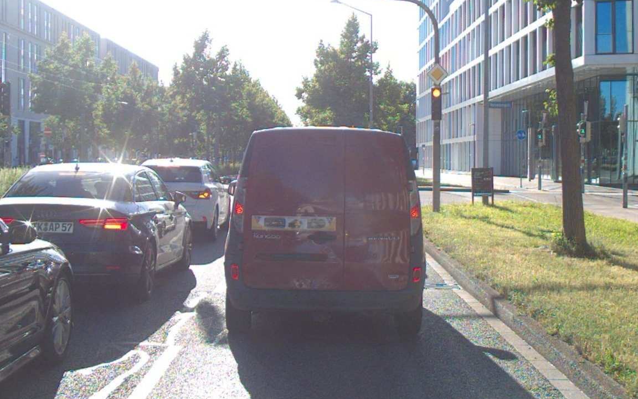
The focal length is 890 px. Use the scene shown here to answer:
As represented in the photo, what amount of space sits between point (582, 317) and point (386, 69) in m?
62.6

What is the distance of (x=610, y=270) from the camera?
11422 millimetres

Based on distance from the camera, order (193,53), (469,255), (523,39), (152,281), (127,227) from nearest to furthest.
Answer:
(127,227)
(152,281)
(469,255)
(523,39)
(193,53)

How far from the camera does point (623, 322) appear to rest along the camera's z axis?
7.69 metres

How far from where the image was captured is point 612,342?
679cm

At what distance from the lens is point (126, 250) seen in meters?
9.04

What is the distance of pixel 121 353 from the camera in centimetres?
714

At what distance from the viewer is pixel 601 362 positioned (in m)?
6.51

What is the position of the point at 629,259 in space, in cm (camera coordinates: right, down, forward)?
(440, 81, 1262)

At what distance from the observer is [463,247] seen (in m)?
14.2

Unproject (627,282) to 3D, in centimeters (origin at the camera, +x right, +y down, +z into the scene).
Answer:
(356, 91, 1027)

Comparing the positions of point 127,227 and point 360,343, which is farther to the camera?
point 127,227

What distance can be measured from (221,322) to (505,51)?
215 feet

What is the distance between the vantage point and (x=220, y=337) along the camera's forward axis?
25.5 ft

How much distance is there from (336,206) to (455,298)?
330cm

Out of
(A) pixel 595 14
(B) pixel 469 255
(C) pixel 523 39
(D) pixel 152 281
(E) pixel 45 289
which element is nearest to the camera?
(E) pixel 45 289

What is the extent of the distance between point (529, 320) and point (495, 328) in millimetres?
354

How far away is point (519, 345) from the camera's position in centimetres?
766

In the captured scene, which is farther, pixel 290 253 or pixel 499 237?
pixel 499 237

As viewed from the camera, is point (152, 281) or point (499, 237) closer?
point (152, 281)

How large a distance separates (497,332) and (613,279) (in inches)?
117

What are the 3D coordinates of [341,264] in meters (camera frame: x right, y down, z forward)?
(0.19, 0.51, 7.46)

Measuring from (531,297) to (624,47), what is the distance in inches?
1702
